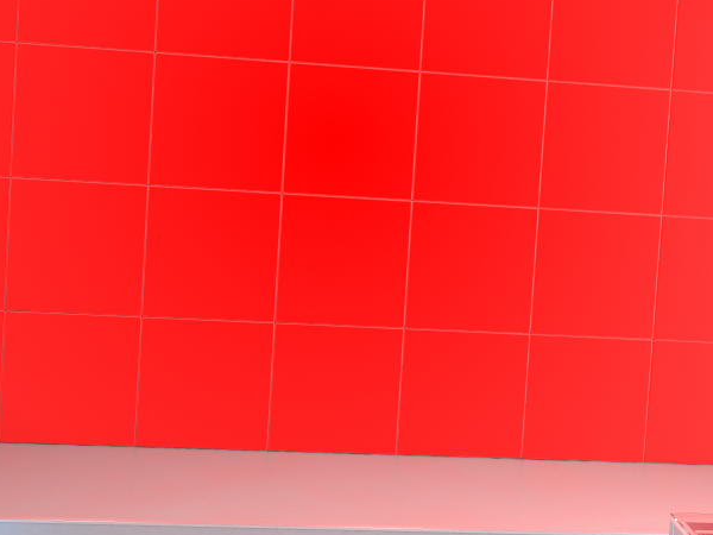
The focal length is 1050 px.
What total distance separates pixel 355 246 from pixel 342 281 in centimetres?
14

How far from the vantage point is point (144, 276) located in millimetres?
4087

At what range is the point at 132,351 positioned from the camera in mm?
4118

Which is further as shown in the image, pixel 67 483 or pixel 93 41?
pixel 93 41

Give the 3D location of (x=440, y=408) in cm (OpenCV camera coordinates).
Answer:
(33, 55, 417)

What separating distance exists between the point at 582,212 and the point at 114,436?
6.56 ft

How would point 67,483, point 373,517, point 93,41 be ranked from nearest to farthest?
point 373,517
point 67,483
point 93,41

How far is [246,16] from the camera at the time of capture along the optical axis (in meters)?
3.98

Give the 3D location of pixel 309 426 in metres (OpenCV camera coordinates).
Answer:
(-0.18, 0.61, 4.17)

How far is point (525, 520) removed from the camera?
11.5ft

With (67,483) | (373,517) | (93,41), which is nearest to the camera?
(373,517)

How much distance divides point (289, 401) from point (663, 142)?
178 centimetres

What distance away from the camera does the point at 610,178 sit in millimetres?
4080

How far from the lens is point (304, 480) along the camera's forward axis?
12.6ft

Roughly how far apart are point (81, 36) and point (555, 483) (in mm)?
2418

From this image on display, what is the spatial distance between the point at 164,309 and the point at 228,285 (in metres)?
0.26

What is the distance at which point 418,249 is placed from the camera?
4.10 meters

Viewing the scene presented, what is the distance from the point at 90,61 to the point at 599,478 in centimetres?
247

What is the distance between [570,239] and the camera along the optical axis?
4.10 m

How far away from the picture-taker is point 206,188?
13.3 feet

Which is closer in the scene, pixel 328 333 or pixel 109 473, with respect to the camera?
pixel 109 473

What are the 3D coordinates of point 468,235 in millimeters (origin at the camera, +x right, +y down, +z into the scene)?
(439, -123, 4096)
